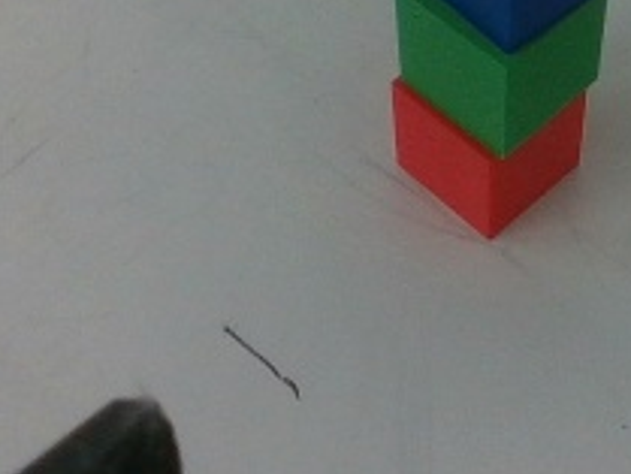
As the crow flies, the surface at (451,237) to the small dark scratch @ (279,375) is 8.0 centimetres.
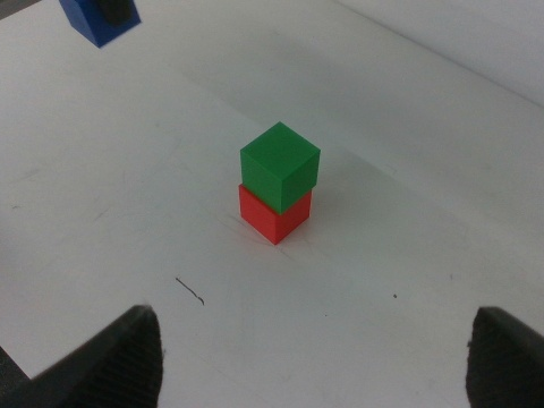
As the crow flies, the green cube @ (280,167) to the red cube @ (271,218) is 6.4 centimetres.
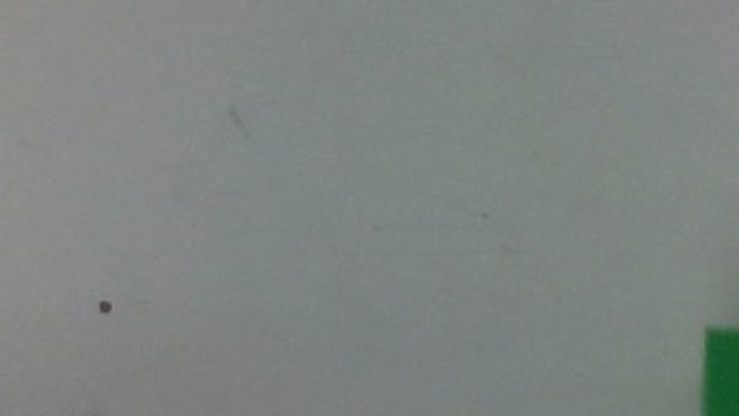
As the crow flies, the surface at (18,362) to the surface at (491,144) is 13.5 centimetres.
